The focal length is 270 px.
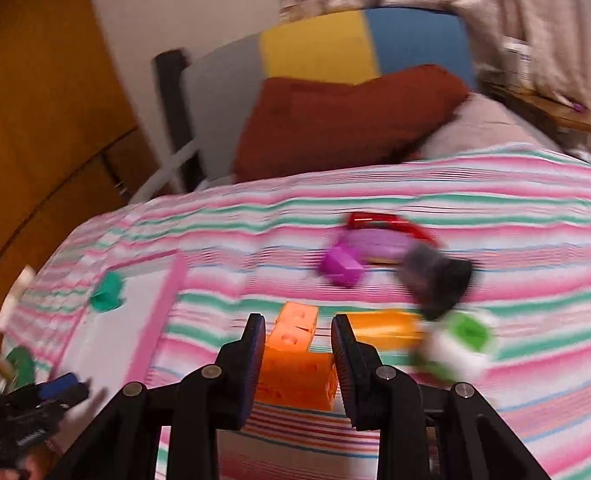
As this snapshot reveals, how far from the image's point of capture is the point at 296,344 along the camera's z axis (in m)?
0.12

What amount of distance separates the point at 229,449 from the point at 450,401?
17.8 cm

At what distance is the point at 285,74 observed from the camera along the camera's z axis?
2.634ft

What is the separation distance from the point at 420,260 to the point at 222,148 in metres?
0.97

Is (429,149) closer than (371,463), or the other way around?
(371,463)

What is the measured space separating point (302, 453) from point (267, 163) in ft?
1.71

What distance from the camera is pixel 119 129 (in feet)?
3.61

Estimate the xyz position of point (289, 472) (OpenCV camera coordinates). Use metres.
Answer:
(-0.005, 0.163, 0.134)

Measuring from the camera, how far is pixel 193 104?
0.93m

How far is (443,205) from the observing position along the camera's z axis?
312mm

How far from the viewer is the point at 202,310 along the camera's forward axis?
0.28 m

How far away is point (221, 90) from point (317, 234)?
853mm

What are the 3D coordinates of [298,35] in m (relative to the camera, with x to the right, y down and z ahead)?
(0.009, -0.715, 0.724)

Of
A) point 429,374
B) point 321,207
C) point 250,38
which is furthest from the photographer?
point 250,38

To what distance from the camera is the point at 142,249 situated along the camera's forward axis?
1.378 ft

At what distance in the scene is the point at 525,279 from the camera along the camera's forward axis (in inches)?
7.80

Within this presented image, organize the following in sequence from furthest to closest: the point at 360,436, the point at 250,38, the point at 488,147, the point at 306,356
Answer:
the point at 250,38, the point at 488,147, the point at 360,436, the point at 306,356

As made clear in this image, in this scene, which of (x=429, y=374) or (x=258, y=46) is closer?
(x=429, y=374)

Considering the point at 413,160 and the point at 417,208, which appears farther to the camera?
the point at 413,160

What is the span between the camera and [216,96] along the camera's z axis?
894 mm

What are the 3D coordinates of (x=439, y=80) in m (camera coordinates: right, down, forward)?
(0.313, -0.353, 0.441)

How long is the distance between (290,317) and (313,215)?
0.774 feet

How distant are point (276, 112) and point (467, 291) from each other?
50.2cm
